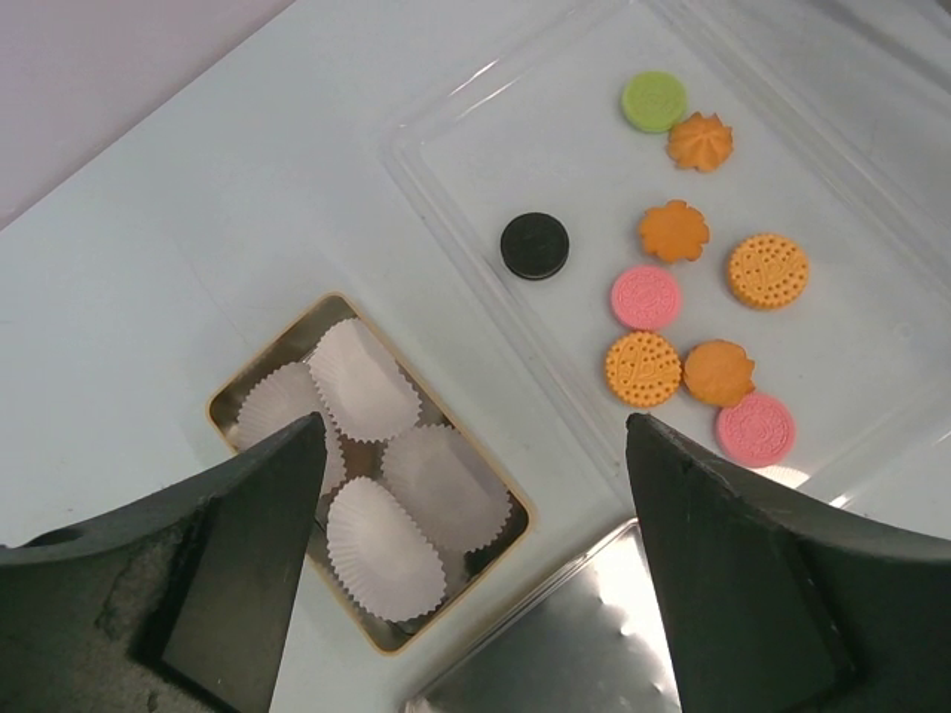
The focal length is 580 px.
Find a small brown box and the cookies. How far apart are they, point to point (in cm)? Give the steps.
Small brown box: at (223, 398), depth ≈ 36.7 cm
Cookies: at (645, 297), depth ≈ 37.5 cm
Gap across the image ≈ 27.7 cm
Depth gap = 37.5 - 36.7 = 0.8 cm
Straight-line distance = sqrt(gap across the image^2 + depth gap^2) = sqrt(27.7^2 + 0.8^2) = 27.7 cm
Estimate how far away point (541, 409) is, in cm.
37.8
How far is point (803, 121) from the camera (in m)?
0.39
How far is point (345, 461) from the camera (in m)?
0.36
